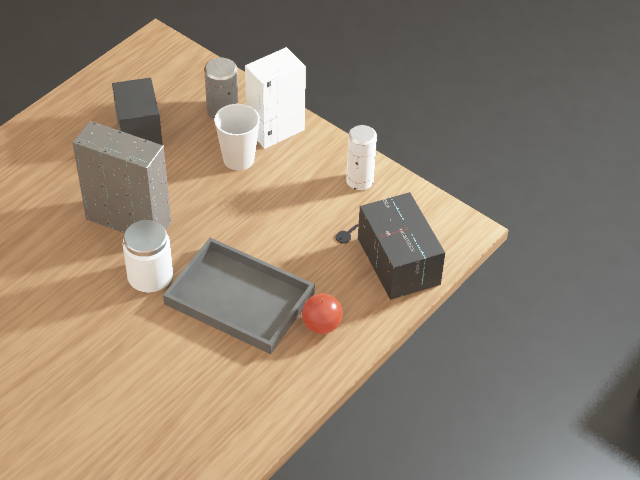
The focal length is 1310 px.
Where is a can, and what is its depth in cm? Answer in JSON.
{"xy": [220, 85], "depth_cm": 260.7}
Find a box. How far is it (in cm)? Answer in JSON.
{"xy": [121, 178], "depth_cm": 236.6}
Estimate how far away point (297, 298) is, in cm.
239.1
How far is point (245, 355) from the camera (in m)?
2.31
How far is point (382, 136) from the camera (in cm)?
397.3
